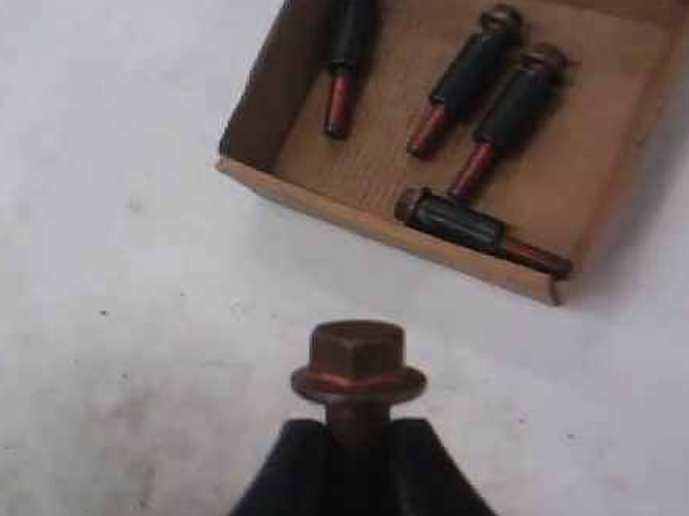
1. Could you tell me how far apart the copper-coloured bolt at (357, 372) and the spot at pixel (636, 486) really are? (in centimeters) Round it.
21 cm
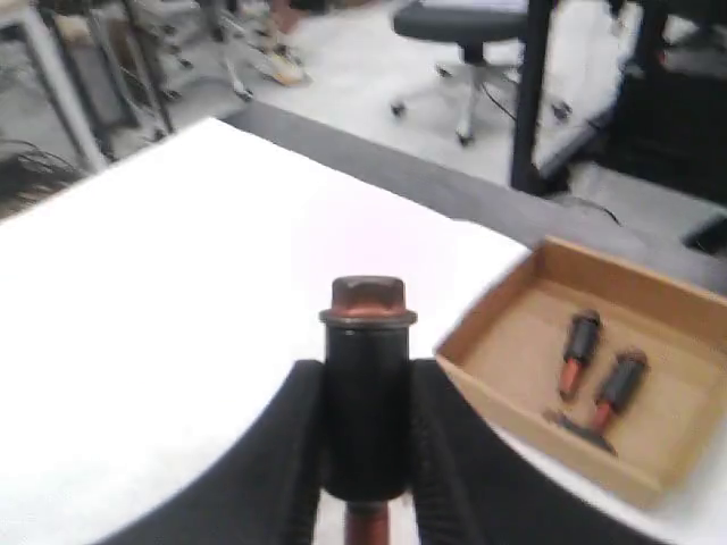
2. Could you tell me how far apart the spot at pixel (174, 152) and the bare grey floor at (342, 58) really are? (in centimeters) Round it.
213 cm
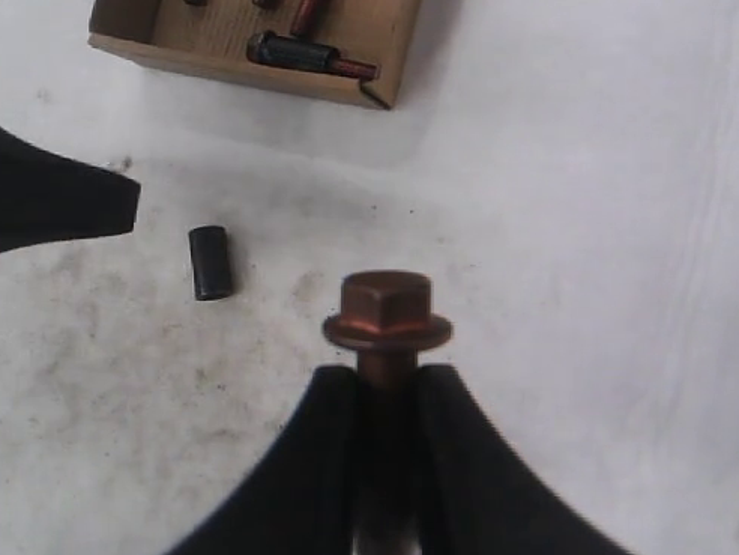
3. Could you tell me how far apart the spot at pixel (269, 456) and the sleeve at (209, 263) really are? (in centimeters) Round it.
27 cm
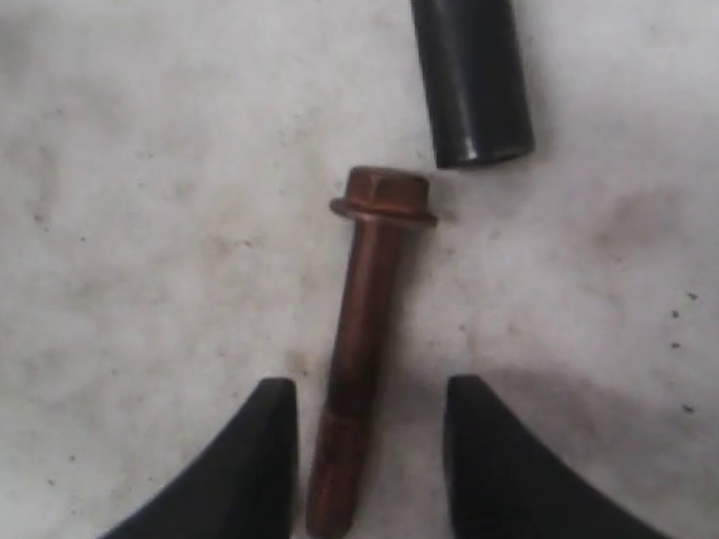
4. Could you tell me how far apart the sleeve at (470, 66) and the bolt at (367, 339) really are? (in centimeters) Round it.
5 cm
